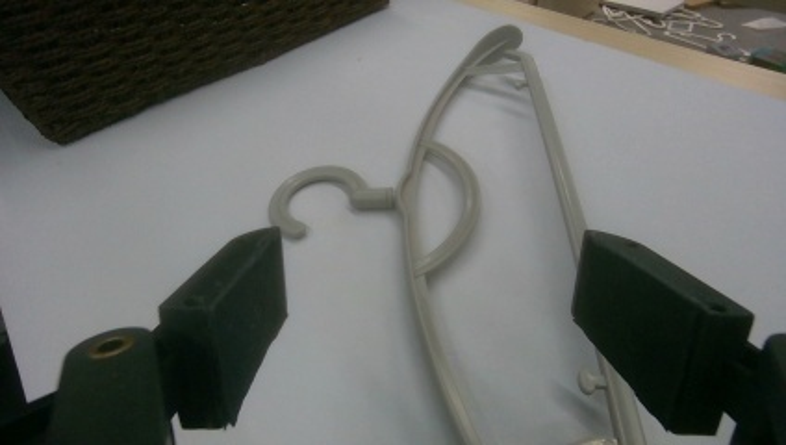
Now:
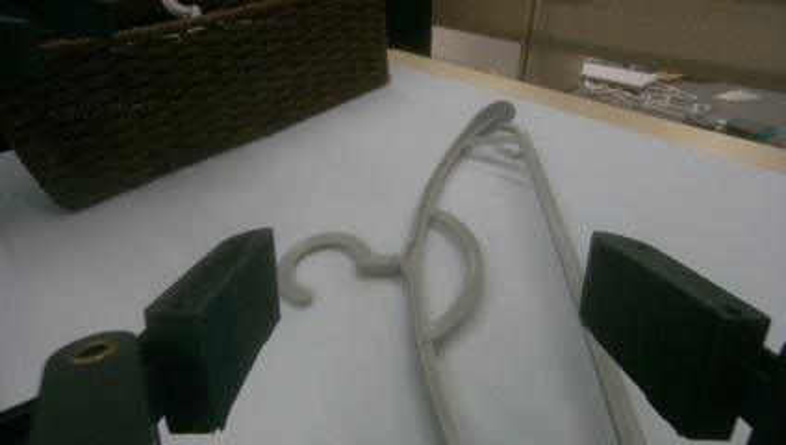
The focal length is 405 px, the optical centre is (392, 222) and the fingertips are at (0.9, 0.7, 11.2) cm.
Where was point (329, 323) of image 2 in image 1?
[323, 258]
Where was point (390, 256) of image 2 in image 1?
[385, 190]
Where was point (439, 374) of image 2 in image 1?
[431, 305]
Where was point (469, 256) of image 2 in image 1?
[466, 191]
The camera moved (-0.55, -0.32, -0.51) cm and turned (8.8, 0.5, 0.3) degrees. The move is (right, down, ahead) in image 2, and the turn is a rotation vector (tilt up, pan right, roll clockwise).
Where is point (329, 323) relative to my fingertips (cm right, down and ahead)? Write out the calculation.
Same point in image 1: (323, 258)
Lens distortion: small
With the camera's turn undone = (323, 258) rotated by (-8.8, -0.5, -0.3) degrees = (318, 323)
Shift in x = 318 − 329 = -11 px
Pixels from centre = 318 − 392 = -74 px
Depth = (focal length × move right − pixels from centre × move ahead) / shift = (405 × (-0.55) − (-74) × (-0.51)) / (-11) = (-222.75 − 37.74) / (-11) = -260.49 / (-11) = 23.7 cm
Right of the camera = (x − centre x) × depth / focal length = (329 − 392) × 23.7 / 405 = -3.7 cm
Down from the camera = (y − centre y) × depth / focal length = (323 − 222) × 23.7 / 405 = 5.9 cm
From the fingertips = (right, down, depth) − fingertips = (-3.7, 5.9, 23.7) − (0.9, 0.7, 11.2) = (-4.6, 5.2, 12.5) cm
Is that point where the fingertips would close? no
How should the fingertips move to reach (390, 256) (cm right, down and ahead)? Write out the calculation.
Same point in image 1: (385, 190)
Lens distortion: small
With the camera's turn undone = (385, 190) rotated by (-8.8, -0.5, -0.3) degrees = (381, 252)
Shift in x = 381 − 390 = -9 px, too small to triangulate
Estimated depth ≈ 26.4 cm
Right of the camera = (x − centre x) × depth / focal length = (390 − 392) × 26.4 / 405 = -0.1 cm
Down from the camera = (y − centre y) × depth / focal length = (256 − 222) × 26.4 / 405 = 2.2 cm
From the fingertips = (right, down, depth) − fingertips = (-0.1, 2.2, 26.4) − (0.9, 0.7, 11.2) = (-1.0, 1.5, 15.2) cm
Is that point where the fingertips would close? no
